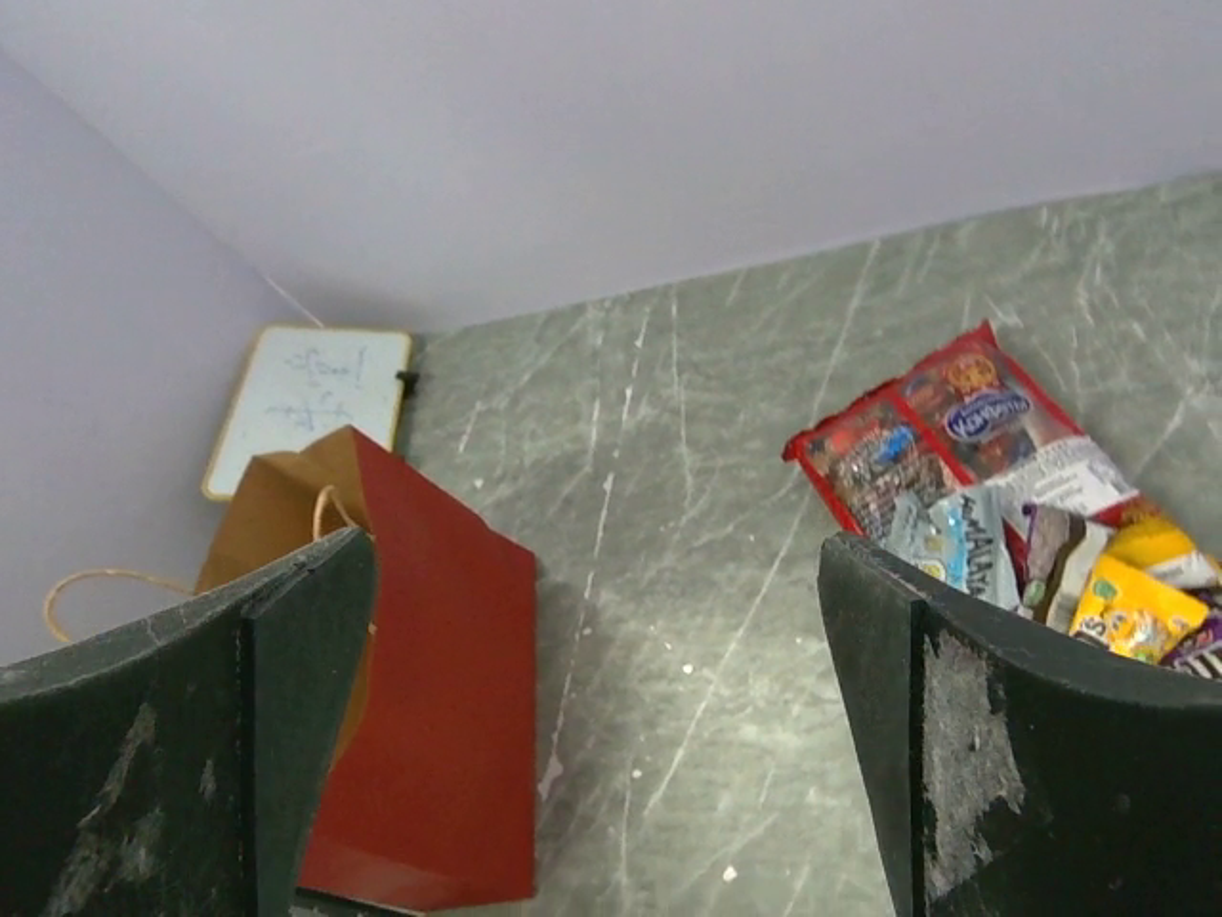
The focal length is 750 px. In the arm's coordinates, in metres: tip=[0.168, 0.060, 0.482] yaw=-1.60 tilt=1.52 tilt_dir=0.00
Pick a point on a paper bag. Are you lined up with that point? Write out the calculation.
Paper bag: at (426, 812)
Where the gripper would land if lowered vertically: (933, 861)
Offset right in the image ~ -0.306 m
Offset up in the image ~ 0.028 m
Image right, in the arm's axes = (cos(yaw), sin(yaw)) = (cos(-1.60), sin(-1.60)) = (-0.029, -1.000)
Image up, in the arm's axes = (-sin(yaw), cos(yaw)) = (1.000, -0.029)
Move = offset right * image right + offset up * image up = -0.306 * (-0.029, -1.000) + 0.028 * (1.000, -0.029) = (0.037, 0.305) m
Goal = tip + move = (0.168, 0.060) + (0.037, 0.305) = (0.205, 0.365) m
Distance to move = sqrt(0.037**2 + 0.305**2) = 0.307 m
Lined up (within 0.02 m)? 0.307 >= 0.02, so no
